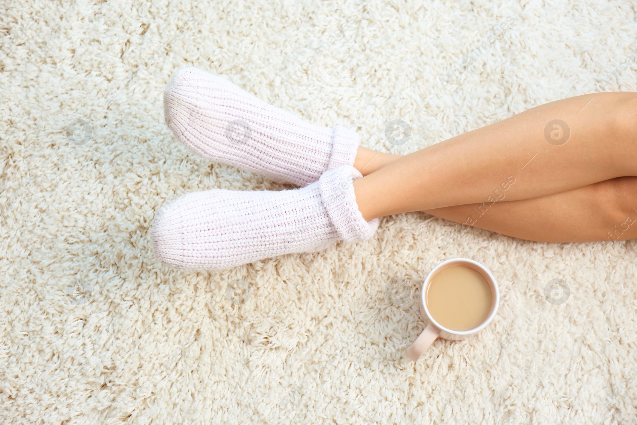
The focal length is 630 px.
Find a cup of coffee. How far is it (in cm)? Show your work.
Position in the image: (455, 302)
Edge pixels: (411, 359), (483, 265)
Span in pixels = √((483 − 411)² + (359 − 265)²) = 118 px
Actual span ≈ 12.6 cm
Depth = focal length × actual span / span in pixels = 630 × 12.6 / 118 = 67.3 cm
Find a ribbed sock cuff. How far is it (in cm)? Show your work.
Position in the image: (344, 204)
Edge pixels: (331, 170), (359, 239)
Span in pixels = √((359 − 331)² + (239 − 170)²) = 74 px
Actual span ≈ 8.1 cm
Depth = focal length × actual span / span in pixels = 630 × 8.1 / 74 = 69.0 cm
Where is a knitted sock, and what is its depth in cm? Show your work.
Position in the image: (258, 224)
Edge pixels: (153, 239), (376, 220)
Span in pixels = √((376 − 153)² + (239 − 220)²) = 224 px
Actual span ≈ 24.5 cm
Depth = focal length × actual span / span in pixels = 630 × 24.5 / 224 = 68.9 cm
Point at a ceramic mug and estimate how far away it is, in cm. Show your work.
Position in the image: (439, 328)
Edge pixels: (411, 359), (485, 267)
Span in pixels = √((485 − 411)² + (359 − 267)²) = 118 px
Actual span ≈ 12.3 cm
Depth = focal length × actual span / span in pixels = 630 × 12.3 / 118 = 65.7 cm
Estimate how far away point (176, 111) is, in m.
0.705
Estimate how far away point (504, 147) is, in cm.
64.4
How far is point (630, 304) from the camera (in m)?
0.739
